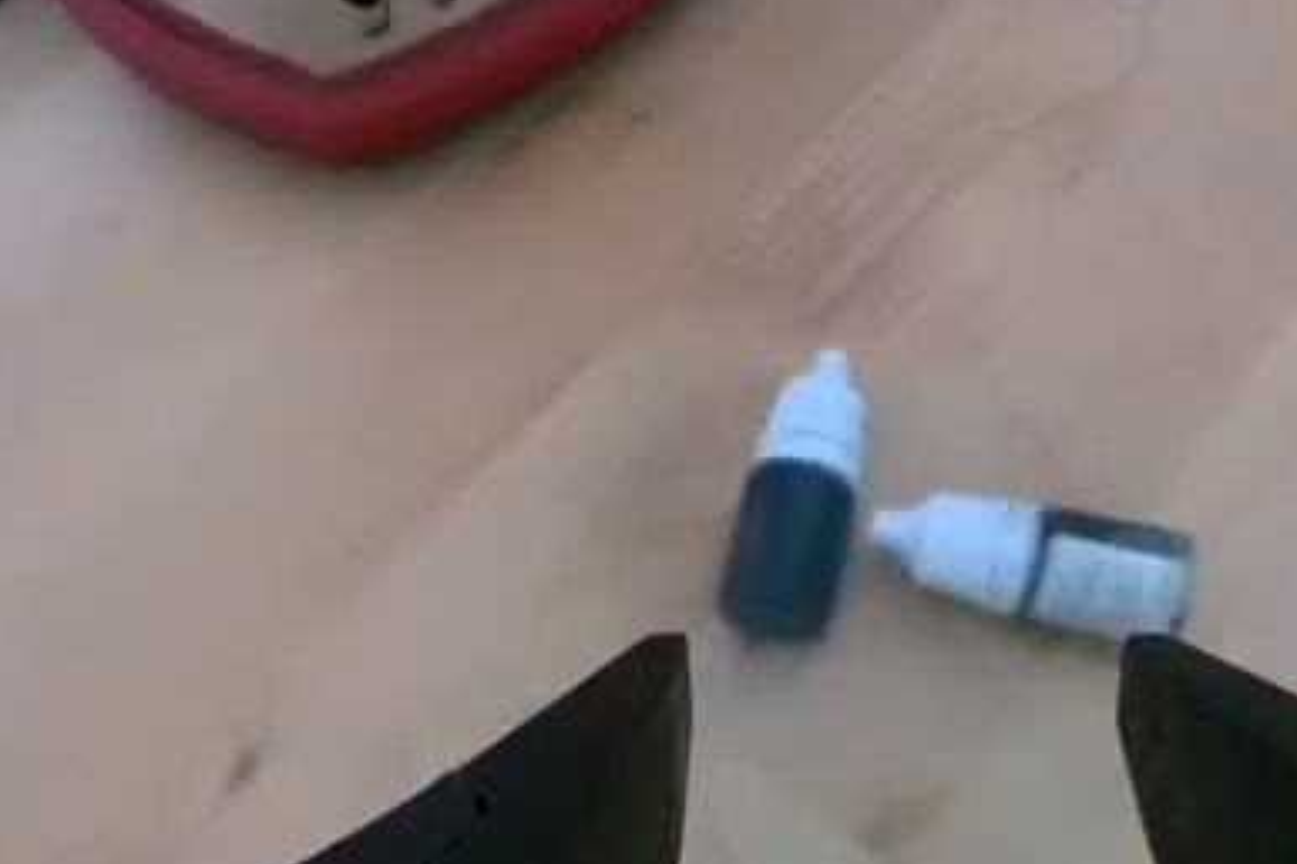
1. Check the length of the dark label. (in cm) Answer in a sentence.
It measures roughly 3 centimetres.
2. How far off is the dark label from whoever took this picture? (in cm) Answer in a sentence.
The camera is 17 centimetres from the dark label.
